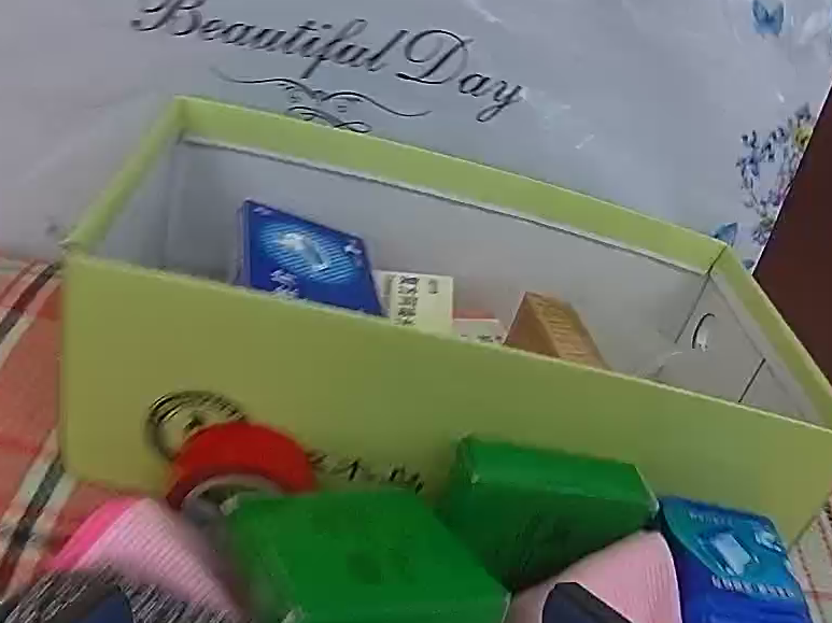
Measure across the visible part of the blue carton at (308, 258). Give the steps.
Real size ≈ 5.4 cm
Endpoints: (241, 242), (374, 275)
Apparent size = √((374 - 241)² + (275 - 242)²) = 137 px
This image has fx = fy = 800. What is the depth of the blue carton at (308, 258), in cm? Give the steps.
Depth = focal length × real size / apparent size = 800 × 5.4 / 137 = 31.5 cm
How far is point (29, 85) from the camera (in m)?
0.326
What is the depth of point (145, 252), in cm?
31.5
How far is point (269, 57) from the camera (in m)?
0.322
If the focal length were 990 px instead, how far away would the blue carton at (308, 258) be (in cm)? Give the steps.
Depth = focal length × real size / apparent size = 990 × 5.4 / 137 = 39.0 cm
